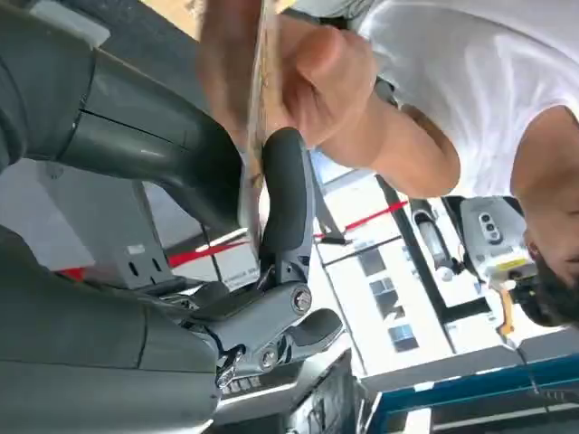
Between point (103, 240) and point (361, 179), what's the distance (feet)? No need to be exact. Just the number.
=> 18
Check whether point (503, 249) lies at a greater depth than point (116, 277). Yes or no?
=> yes
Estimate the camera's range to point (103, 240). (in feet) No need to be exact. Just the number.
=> 4
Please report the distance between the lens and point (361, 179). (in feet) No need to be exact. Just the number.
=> 21
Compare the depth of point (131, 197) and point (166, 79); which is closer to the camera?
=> point (131, 197)
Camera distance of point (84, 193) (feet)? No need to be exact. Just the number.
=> 4
